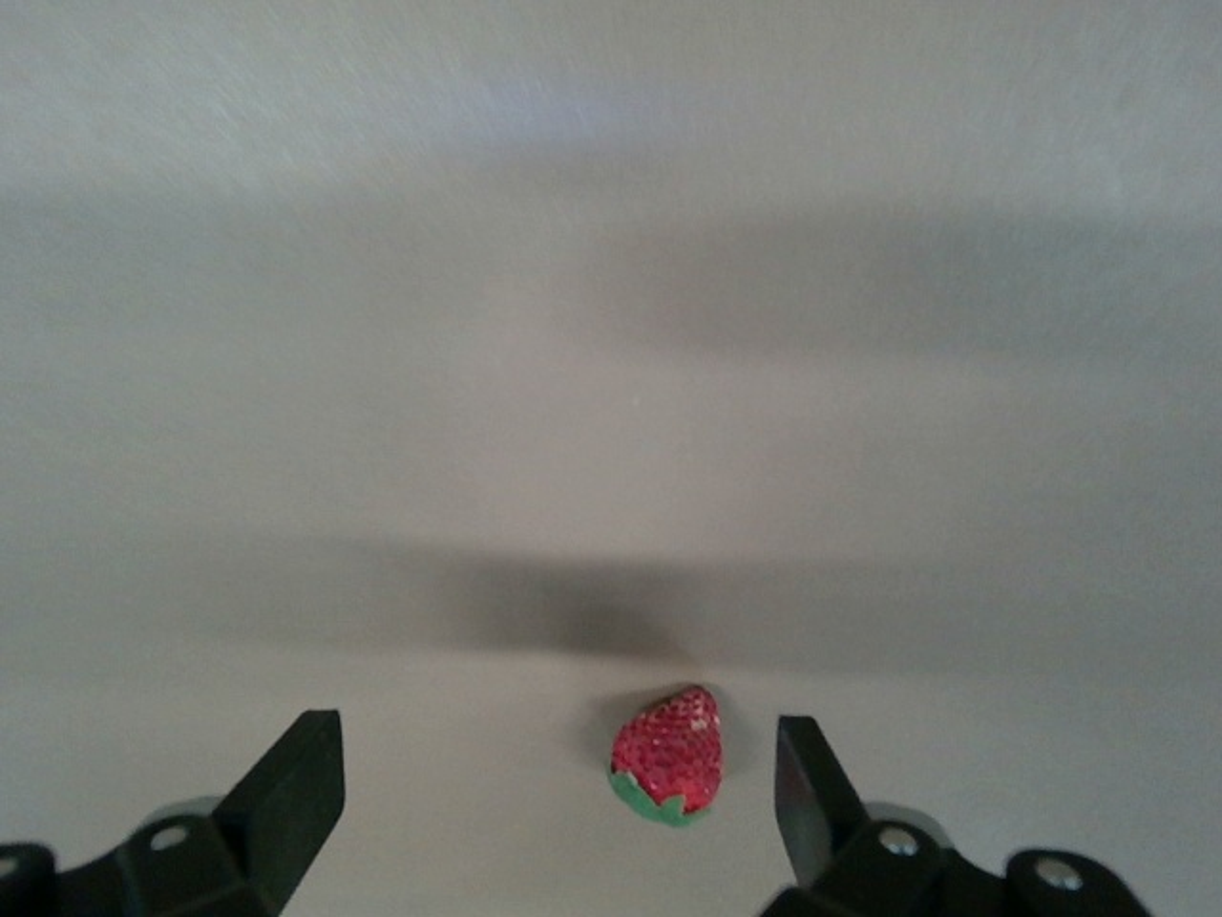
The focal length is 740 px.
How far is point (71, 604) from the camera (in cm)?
21.4
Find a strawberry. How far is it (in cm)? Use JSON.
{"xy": [669, 755], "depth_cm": 19.8}
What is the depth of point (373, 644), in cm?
21.4
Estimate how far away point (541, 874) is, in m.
0.24
